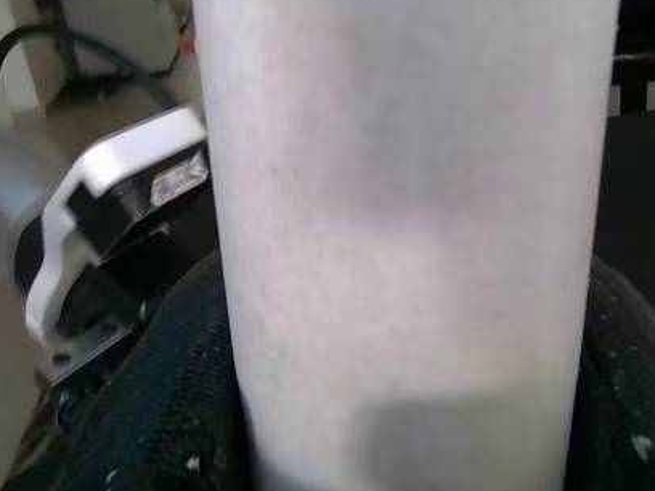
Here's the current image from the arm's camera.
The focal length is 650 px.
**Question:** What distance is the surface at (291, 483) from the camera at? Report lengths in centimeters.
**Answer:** 6.4 centimeters

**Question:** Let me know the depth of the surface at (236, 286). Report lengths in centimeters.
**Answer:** 6.1 centimeters

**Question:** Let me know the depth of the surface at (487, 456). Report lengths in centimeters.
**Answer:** 6.0 centimeters

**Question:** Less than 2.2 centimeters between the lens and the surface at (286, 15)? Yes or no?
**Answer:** no

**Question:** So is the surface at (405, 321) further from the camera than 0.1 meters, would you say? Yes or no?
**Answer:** no

